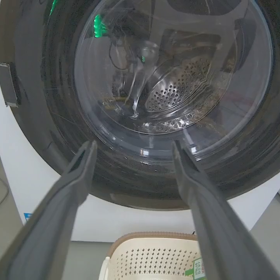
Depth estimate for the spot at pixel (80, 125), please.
331 millimetres
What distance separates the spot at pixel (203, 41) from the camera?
305 millimetres
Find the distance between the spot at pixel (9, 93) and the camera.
260 millimetres
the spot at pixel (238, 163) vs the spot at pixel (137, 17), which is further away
the spot at pixel (238, 163)
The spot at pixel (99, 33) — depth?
278 millimetres
